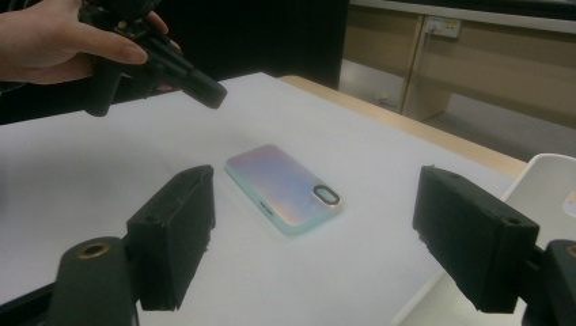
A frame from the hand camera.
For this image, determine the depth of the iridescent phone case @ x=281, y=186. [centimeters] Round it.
about 34 cm

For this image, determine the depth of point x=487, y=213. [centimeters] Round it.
about 7 cm

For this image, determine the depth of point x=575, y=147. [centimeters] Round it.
about 160 cm

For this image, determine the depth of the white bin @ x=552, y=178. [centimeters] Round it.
about 23 cm

